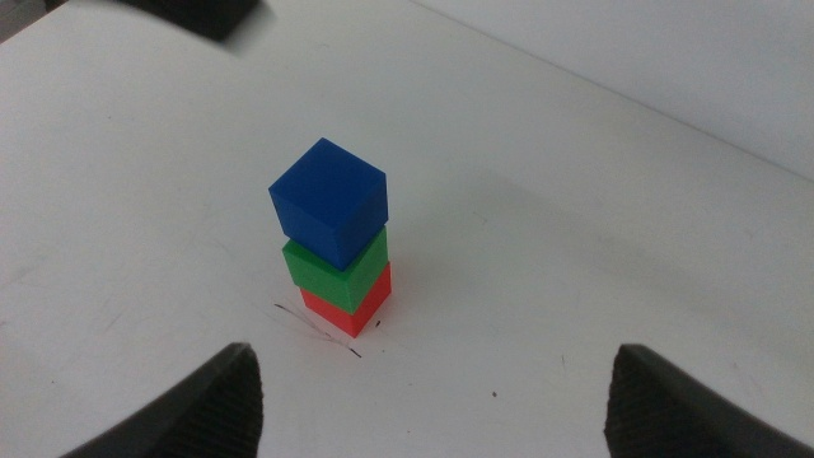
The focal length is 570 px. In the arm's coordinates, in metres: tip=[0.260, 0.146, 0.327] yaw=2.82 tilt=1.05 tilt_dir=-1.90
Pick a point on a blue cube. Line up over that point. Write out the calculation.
Blue cube: pixel (328, 192)
Going straight down, the gripper lands: below the picture
Offset right in the picture: about -0.053 m
Offset up in the picture: about 0.187 m
Picture right, in the arm's axes = (cos(yaw), sin(yaw)) = (cos(2.82), sin(2.82)) = (-0.949, 0.316)
Picture up, in the arm's axes = (-sin(yaw), cos(yaw)) = (-0.316, -0.949)
Move = offset right * picture right + offset up * picture up = -0.053 * (-0.949, 0.316) + 0.187 * (-0.316, -0.949) = (-0.009, -0.194) m
Target = tip + move = (0.260, 0.146) + (-0.009, -0.194) = (0.251, -0.048) m
Distance to move = sqrt((-0.009)^2 + (-0.194)^2) = 0.194 m
Lined up to begin with (within 0.02 m)? 0.194 >= 0.02, so no
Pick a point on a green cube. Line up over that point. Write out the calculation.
Green cube: pixel (337, 285)
Going straight down, the gripper lands: below the picture
Offset right in the picture: about -0.052 m
Offset up in the picture: about 0.167 m
Picture right, in the arm's axes = (cos(yaw), sin(yaw)) = (cos(2.82), sin(2.82)) = (-0.949, 0.316)
Picture up, in the arm's axes = (-sin(yaw), cos(yaw)) = (-0.316, -0.949)
Move = offset right * picture right + offset up * picture up = -0.052 * (-0.949, 0.316) + 0.167 * (-0.316, -0.949) = (-0.003, -0.175) m
Target = tip + move = (0.260, 0.146) + (-0.003, -0.175) = (0.257, -0.029) m
Distance to move = sqrt((-0.003)^2 + (-0.175)^2) = 0.175 m
Lined up to begin with (within 0.02 m)? 0.175 >= 0.02, so no
